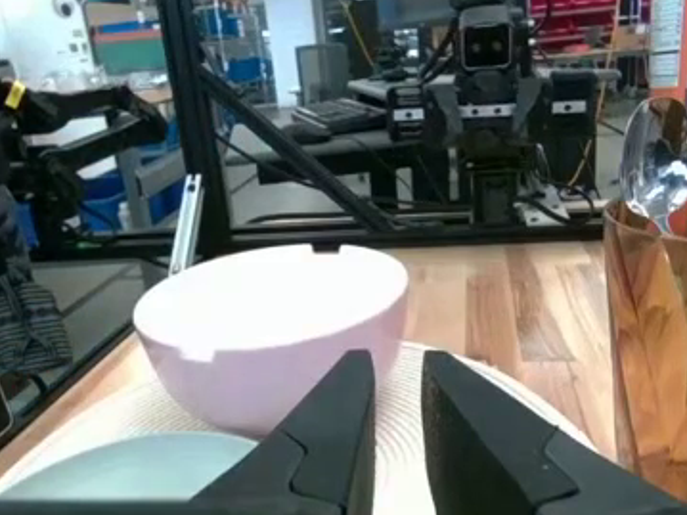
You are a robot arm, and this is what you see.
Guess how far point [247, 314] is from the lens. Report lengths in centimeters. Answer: about 50.6 centimetres
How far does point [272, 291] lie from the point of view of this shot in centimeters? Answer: about 51.3 centimetres
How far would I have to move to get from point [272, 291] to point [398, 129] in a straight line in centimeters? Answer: about 21.2 centimetres
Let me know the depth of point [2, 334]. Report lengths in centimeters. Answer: about 273.7 centimetres
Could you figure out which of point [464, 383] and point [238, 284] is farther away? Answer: point [238, 284]
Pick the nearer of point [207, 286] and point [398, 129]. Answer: point [207, 286]
